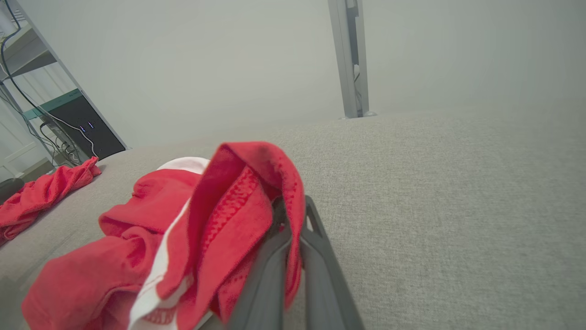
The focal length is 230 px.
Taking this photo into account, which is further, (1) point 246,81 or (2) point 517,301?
(1) point 246,81

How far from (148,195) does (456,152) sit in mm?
301

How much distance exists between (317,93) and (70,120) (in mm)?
1547

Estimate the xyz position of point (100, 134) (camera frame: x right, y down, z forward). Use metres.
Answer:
(-1.273, -0.316, 1.460)

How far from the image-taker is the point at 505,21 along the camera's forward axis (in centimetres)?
42.4

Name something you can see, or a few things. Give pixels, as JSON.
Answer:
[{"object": "red fabric", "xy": [238, 216]}]

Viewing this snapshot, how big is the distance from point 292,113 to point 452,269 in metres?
0.617

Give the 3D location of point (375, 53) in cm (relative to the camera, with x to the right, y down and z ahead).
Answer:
(19.9, -30.9, 53.7)

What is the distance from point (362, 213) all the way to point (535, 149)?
178 mm

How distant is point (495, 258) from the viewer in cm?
13.6

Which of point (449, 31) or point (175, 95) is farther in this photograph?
point (175, 95)

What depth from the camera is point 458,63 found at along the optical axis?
495 millimetres

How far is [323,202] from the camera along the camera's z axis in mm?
210

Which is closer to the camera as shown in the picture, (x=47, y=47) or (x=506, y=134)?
(x=506, y=134)

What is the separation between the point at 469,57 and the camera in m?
0.481

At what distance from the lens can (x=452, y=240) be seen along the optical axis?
0.499ft

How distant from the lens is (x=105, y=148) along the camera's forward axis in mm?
1476

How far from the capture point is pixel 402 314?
127 mm
